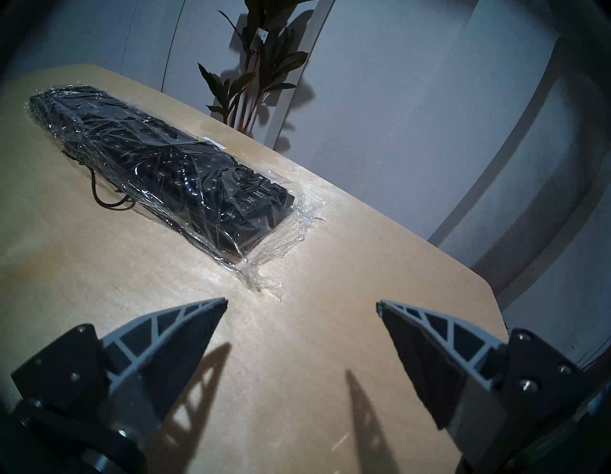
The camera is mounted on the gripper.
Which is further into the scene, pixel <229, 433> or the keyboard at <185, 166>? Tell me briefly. Farther: the keyboard at <185, 166>
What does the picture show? A black keyboard in clear plastic wrapping lies on a light wooden table, with two gripper fingers in the foreground.
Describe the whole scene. A black keyboard wrapped in clear, crinkly plastic lies on a light wooden table, with a loop of dark cable beside it. Two dark gripper fingers with grey lattice edges reach in from the bottom left and right, casting shadows on the tabletop. Behind the table are a leafy plant and a pale wall.
